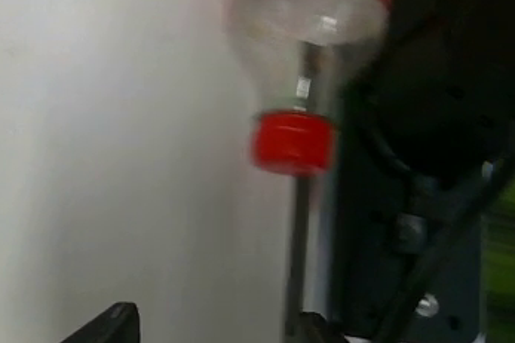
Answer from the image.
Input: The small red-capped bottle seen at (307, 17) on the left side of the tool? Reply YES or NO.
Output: NO
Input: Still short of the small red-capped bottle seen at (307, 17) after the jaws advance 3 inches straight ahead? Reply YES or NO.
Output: YES
